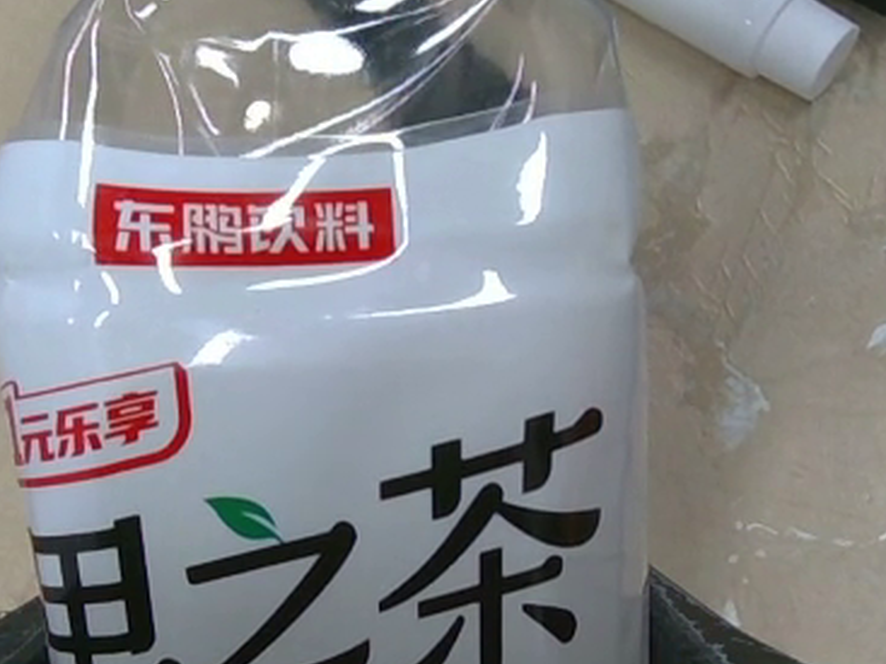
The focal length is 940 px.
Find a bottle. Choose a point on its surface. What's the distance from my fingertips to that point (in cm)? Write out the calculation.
Where the fingertips would meet: pixel (373, 573), depth ~ 14.8 cm
Bottle: pixel (305, 230), depth ~ 8.4 cm
Forward = object depth - fingertip depth = 8.4 - 14.8 = -6.4 cm
Right of the fingertips ~ -0.3 cm
Down from the fingertips ~ -4.1 cm
Straight-line distance = sqrt(forward**2 + right**2 + down**2) = sqrt((-6.4)**2 + (-0.3)**2 + (-4.1)**2) = 7.6 cm
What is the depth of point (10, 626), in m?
0.11
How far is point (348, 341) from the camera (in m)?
0.08
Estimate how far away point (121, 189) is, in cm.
8.3
